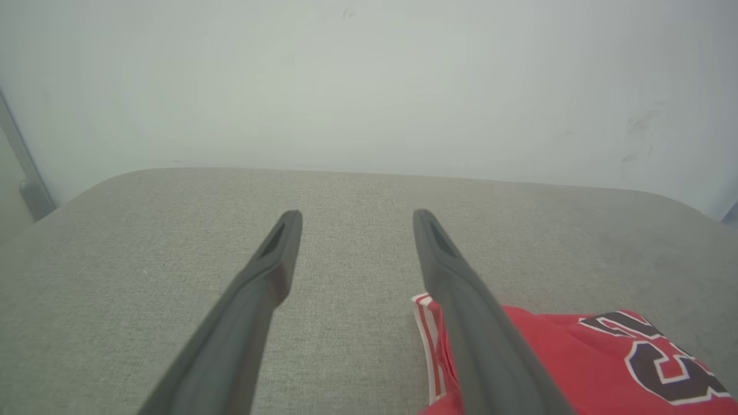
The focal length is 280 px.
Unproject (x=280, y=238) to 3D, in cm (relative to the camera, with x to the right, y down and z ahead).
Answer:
(-2.7, 0.9, 8.7)

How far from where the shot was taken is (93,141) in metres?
0.609

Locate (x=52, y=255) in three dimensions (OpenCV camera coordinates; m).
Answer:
(-0.324, 0.051, 0.277)

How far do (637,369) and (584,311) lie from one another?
0.245 feet

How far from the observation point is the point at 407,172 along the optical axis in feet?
2.287

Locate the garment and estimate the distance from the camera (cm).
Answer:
(588, 357), 20.3 cm

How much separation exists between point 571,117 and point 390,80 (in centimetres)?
43.9

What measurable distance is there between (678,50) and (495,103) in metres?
0.422

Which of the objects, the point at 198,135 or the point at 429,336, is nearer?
the point at 429,336

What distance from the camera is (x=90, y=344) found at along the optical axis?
204mm

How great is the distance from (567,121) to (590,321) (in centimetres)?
58.5

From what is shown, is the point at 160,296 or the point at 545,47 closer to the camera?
the point at 160,296

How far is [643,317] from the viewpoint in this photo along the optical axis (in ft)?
0.794

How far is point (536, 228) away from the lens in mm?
379

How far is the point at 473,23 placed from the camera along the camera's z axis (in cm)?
53.4

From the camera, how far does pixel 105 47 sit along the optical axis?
0.511m

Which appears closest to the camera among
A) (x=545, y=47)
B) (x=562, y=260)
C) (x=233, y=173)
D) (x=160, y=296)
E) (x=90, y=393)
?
(x=90, y=393)

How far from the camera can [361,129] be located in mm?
632
